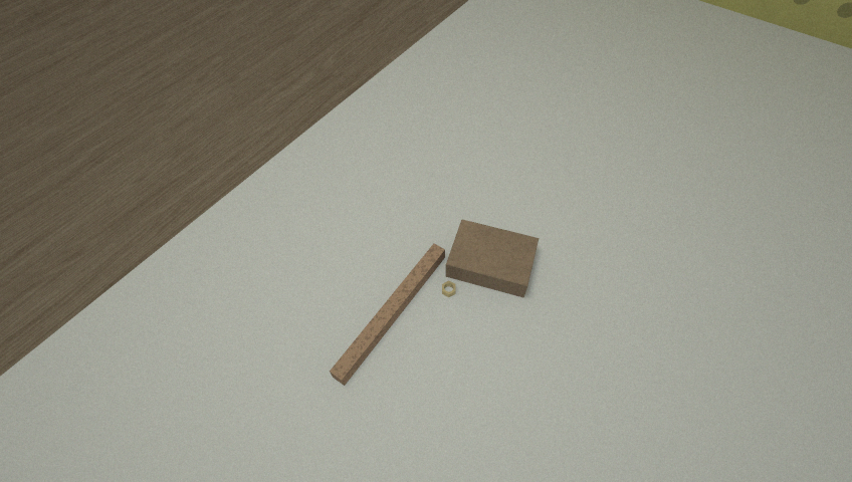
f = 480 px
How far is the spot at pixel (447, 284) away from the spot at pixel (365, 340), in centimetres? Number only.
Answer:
10
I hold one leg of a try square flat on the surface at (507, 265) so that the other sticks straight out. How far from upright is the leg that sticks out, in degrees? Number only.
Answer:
0
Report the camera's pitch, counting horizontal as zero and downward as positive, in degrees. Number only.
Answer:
56
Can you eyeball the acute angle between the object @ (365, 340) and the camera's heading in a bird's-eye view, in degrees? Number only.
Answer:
36
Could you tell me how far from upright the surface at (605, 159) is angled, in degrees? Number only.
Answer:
90
